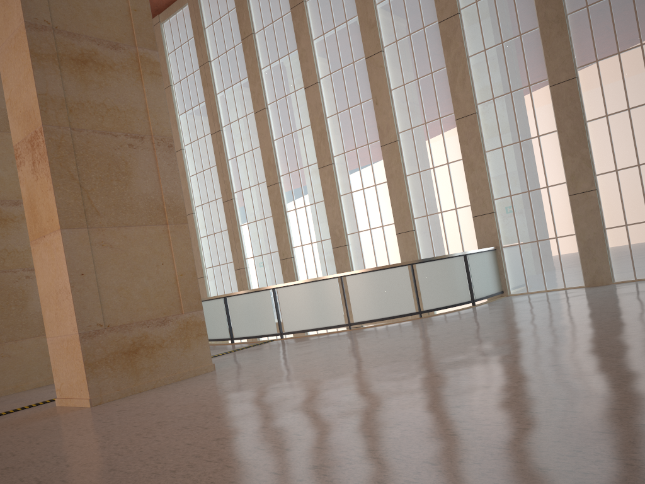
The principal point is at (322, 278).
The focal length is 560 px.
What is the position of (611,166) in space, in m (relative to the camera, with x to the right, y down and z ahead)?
(8.76, -3.40, 16.87)

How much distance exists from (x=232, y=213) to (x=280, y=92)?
641 cm

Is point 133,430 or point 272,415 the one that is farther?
point 133,430

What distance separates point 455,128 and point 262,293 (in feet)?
29.8

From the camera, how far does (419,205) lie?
21.3 metres

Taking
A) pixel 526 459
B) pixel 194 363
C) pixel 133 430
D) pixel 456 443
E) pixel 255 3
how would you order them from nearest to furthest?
pixel 526 459 → pixel 456 443 → pixel 133 430 → pixel 194 363 → pixel 255 3

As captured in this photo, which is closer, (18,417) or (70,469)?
(70,469)

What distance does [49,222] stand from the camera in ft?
36.6

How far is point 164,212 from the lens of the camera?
41.8ft

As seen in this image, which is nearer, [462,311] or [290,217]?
[462,311]

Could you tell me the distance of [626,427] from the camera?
465 centimetres

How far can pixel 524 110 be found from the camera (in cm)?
1836

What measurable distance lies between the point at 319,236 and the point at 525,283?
9.32 metres

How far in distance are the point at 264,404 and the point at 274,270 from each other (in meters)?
18.7

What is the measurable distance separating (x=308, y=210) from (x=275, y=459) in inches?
789

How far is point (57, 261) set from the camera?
36.5 feet

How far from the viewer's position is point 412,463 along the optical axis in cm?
469

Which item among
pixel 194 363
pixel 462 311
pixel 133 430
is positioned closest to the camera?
pixel 133 430

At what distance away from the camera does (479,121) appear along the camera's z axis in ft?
63.5

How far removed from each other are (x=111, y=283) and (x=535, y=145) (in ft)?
45.6

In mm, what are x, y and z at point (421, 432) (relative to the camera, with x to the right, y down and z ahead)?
(973, 1521, 5504)

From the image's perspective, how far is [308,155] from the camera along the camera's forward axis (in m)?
24.6

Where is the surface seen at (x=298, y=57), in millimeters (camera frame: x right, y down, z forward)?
(-1022, -9580, 24116)
